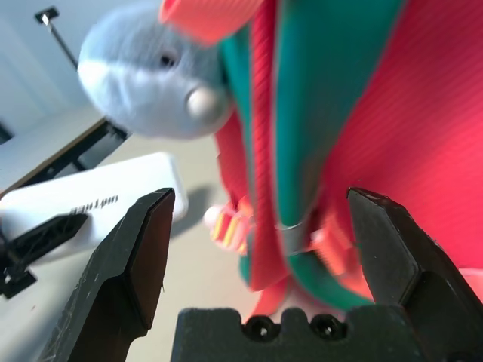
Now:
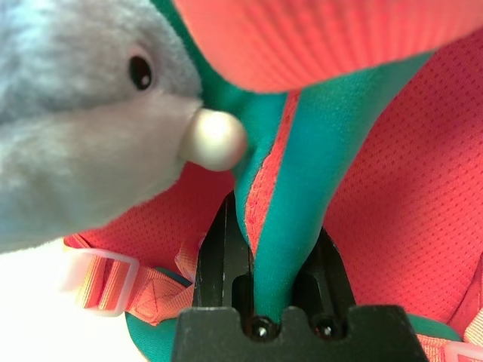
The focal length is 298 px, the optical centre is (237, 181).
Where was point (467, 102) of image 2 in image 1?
out of view
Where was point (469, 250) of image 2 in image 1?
out of view
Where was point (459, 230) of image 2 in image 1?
out of view
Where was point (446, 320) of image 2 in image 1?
out of view
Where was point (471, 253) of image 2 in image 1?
out of view
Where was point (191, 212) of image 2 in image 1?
hidden
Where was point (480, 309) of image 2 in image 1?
out of view
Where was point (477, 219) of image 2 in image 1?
out of view
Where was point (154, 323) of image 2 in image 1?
out of view
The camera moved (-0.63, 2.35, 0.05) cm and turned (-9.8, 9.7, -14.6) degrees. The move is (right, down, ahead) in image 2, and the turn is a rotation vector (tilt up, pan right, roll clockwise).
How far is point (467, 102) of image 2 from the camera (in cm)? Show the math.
Match in image 1: out of view, so can't triangulate
Depth by eye ≈ 10.4 cm
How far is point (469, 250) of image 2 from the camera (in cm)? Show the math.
Match in image 1: out of view, so can't triangulate
Depth by eye ≈ 12.4 cm
